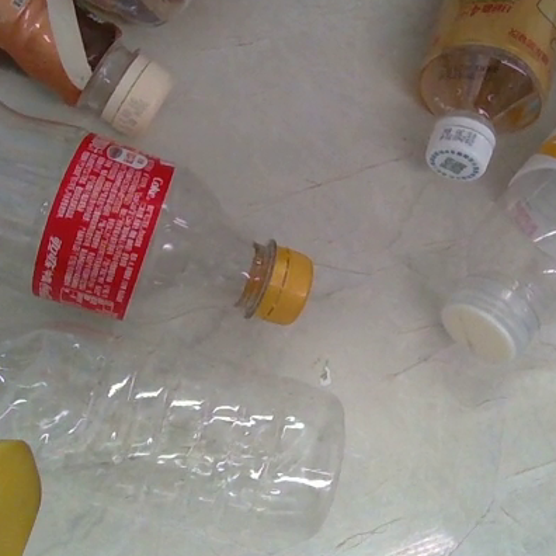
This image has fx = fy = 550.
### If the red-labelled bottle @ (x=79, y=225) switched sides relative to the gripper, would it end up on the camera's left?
no

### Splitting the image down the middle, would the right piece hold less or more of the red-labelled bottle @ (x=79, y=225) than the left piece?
less

